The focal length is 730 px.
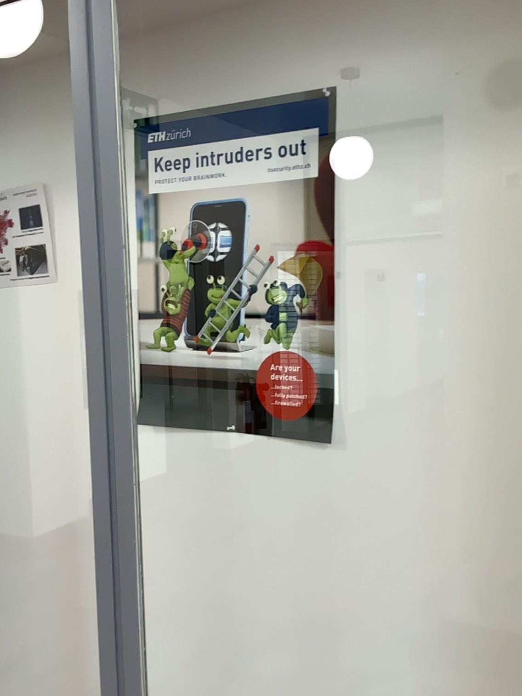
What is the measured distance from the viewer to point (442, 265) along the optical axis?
116 centimetres

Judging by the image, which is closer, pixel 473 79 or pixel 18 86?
pixel 473 79

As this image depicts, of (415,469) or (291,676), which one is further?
(291,676)

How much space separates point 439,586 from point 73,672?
89 cm

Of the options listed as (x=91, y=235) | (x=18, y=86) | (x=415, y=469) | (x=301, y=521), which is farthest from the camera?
(x=18, y=86)

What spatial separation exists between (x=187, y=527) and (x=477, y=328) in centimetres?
68

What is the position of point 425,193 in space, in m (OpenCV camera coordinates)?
(0.26, -0.24, 1.16)

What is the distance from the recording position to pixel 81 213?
1.00 meters

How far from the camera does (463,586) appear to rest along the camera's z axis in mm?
1180

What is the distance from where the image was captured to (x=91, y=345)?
39.5 inches

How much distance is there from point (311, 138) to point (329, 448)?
1.74ft

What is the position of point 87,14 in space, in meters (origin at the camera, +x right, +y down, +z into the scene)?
(-0.23, -0.44, 0.96)

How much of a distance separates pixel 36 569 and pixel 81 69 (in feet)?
3.72

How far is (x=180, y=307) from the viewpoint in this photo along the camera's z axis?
55.3 inches

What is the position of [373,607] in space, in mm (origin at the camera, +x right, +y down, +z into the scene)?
(193, 445, 1257)

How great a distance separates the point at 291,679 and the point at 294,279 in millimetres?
732

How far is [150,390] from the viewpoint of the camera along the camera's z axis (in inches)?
57.1

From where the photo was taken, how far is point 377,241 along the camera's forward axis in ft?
3.97

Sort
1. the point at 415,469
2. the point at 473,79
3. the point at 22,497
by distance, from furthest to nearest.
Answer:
1. the point at 22,497
2. the point at 415,469
3. the point at 473,79

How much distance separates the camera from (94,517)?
1.03 metres

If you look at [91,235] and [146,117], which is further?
[146,117]

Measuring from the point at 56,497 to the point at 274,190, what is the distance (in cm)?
83

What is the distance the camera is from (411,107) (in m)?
1.16
